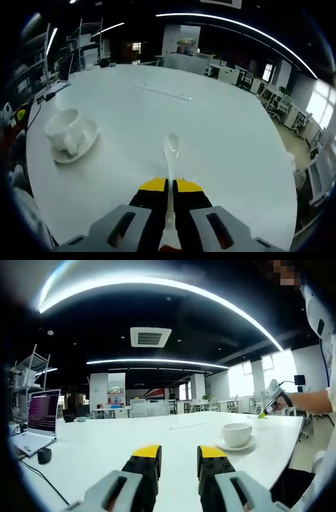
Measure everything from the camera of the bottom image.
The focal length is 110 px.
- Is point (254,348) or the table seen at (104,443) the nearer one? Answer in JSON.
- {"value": "table seen at (104,443)"}
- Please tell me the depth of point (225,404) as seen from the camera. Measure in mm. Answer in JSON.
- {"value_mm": 4336}
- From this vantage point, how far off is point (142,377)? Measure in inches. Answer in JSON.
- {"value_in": 216.6}
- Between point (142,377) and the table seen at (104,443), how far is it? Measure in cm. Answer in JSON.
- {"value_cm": 544.7}
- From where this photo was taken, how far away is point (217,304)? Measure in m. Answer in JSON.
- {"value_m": 1.561}
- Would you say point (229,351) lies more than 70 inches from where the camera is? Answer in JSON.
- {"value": true}
